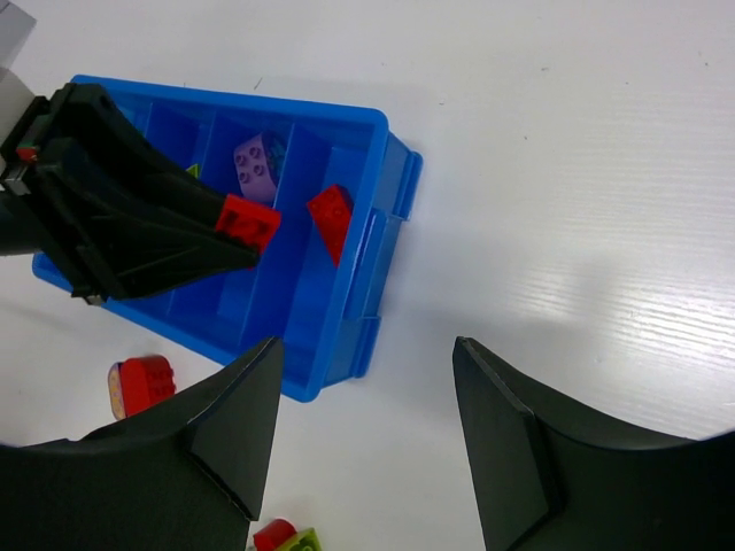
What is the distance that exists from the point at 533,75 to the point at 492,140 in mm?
54

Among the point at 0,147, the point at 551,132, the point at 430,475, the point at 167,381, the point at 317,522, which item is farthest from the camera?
the point at 167,381

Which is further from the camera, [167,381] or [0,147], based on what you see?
[167,381]

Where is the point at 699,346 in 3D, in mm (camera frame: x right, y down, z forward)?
(202, 41, 279)

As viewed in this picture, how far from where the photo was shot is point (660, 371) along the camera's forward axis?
28.7 centimetres

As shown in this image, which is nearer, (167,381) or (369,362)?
(369,362)

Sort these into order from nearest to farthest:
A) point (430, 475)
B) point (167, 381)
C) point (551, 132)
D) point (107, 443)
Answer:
point (107, 443) → point (551, 132) → point (430, 475) → point (167, 381)

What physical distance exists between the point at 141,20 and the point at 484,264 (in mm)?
483

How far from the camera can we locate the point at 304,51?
414mm

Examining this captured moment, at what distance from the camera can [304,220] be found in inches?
15.15

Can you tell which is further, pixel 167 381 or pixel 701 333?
pixel 167 381

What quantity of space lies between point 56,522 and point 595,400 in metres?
0.32

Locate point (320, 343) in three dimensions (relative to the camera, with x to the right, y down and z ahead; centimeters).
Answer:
(-3.6, 4.1, 29.8)

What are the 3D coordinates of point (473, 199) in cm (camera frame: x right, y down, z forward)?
(7.4, -6.2, 34.3)

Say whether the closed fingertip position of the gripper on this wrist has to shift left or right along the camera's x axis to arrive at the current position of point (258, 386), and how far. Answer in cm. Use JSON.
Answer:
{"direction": "left", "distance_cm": 2.7}

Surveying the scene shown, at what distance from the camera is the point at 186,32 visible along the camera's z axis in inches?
18.90

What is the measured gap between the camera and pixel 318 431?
391 millimetres

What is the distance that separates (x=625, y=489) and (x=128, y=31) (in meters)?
0.65

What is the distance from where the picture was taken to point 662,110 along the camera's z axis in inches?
11.53

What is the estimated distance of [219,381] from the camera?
10.2 cm

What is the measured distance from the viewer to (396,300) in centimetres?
36.6

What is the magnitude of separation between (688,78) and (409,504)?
0.36 meters

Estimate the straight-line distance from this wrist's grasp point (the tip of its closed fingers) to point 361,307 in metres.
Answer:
0.16

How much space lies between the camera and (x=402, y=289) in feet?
1.20

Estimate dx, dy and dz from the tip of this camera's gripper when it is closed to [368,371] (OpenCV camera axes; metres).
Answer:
(-0.004, 0.053, 0.225)

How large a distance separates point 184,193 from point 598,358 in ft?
0.95

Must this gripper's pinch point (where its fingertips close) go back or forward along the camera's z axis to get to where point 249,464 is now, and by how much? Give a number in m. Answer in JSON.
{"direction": "back", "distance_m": 0.042}
